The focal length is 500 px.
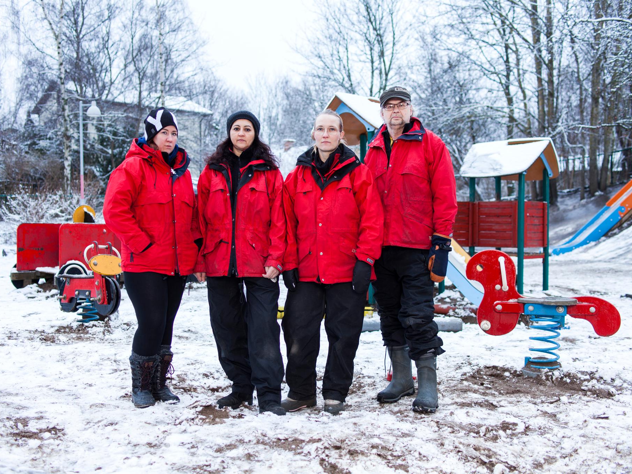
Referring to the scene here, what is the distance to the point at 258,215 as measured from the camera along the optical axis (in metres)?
3.22

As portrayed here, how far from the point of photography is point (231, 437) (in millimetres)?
2656

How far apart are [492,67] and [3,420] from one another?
757 inches

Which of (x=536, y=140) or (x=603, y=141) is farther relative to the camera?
(x=603, y=141)

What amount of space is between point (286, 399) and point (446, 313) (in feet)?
11.3

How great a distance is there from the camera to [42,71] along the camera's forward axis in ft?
61.6

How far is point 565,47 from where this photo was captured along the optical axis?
1605cm

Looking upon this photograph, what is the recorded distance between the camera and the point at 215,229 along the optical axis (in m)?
3.24

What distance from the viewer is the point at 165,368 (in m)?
3.37

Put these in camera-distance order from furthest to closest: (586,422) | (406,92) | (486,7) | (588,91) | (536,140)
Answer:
(588,91)
(486,7)
(536,140)
(406,92)
(586,422)

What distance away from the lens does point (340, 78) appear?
77.5 feet

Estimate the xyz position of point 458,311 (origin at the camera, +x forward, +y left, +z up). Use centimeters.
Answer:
(642, -181, -94)

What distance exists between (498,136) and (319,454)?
2886cm

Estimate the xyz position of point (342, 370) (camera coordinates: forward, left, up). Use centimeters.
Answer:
(321, -17, -85)

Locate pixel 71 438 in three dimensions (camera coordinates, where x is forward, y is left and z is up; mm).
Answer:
(2596, 1282, -1055)

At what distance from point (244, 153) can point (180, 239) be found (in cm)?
71

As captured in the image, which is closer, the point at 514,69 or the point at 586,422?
the point at 586,422

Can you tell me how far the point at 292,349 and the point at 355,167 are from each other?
1.24m

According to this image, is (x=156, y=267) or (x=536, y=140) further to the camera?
(x=536, y=140)

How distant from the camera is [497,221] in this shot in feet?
25.6

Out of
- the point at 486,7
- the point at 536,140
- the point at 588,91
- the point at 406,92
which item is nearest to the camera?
the point at 406,92

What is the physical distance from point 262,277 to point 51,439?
1.44 meters

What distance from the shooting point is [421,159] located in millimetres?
3352
